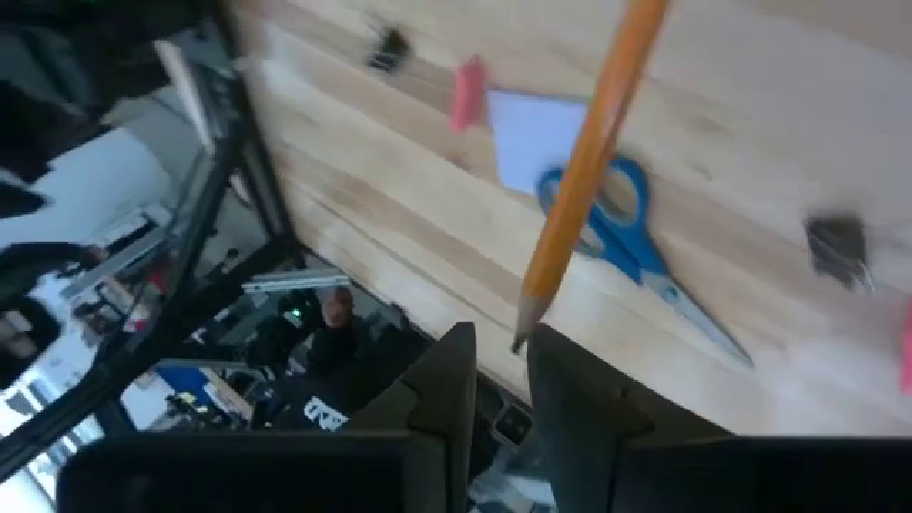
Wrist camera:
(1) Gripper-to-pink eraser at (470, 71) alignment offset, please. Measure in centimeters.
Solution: left by 0.3 cm, up by 6.4 cm
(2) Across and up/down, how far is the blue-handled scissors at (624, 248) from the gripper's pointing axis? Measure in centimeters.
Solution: right by 10.0 cm, down by 4.6 cm
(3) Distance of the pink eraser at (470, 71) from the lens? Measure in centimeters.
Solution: approximately 29.1 cm
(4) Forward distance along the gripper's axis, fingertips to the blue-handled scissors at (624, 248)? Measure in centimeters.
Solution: approximately 19.4 cm
